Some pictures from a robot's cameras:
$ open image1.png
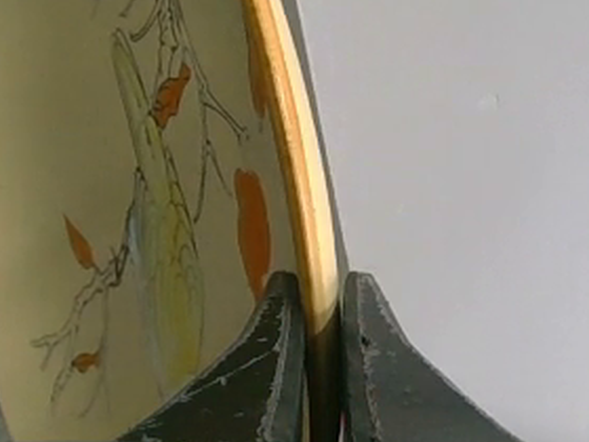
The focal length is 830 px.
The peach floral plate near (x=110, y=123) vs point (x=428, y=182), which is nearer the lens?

It looks like the peach floral plate near (x=110, y=123) is nearer.

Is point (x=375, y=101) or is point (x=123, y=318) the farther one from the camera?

Point (x=375, y=101) is the more distant one.

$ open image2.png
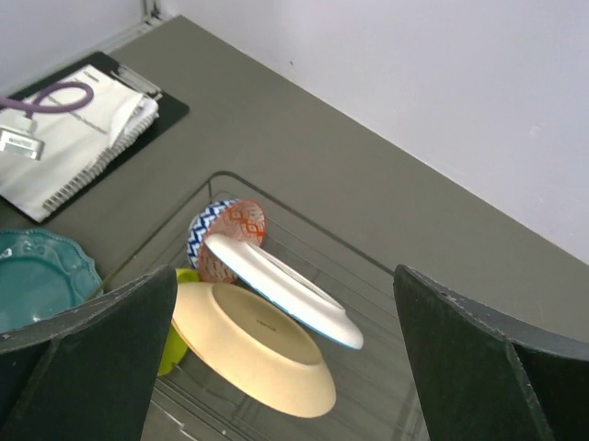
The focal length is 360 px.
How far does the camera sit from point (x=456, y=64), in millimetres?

Looks like 563 mm.

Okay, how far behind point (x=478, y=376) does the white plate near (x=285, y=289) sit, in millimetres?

It's 229 mm deeper.

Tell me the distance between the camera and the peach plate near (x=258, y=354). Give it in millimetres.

Close to 299 mm.

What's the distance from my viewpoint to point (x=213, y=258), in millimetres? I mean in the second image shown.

It's roughly 459 mm from the lens.

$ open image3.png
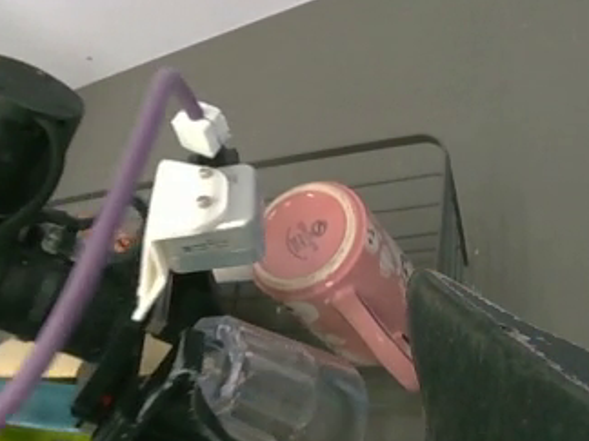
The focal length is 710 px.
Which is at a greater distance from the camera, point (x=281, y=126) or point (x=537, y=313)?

Point (x=281, y=126), by depth.

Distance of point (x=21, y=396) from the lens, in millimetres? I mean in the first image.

273 mm or so.

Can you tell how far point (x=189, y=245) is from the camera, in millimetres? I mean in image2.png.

Looks like 410 mm.

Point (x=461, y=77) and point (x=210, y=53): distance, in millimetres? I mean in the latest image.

It's about 337 mm.

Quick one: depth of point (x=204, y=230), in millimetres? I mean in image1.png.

Estimated at 193 mm.

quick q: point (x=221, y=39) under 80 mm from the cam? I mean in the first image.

Nope

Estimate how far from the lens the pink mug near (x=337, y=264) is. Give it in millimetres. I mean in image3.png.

436 mm.

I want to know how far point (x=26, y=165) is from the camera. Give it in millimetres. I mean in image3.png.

Its depth is about 292 mm.

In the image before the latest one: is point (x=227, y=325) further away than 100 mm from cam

Yep

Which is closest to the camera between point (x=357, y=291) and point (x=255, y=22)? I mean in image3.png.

Looks like point (x=357, y=291).

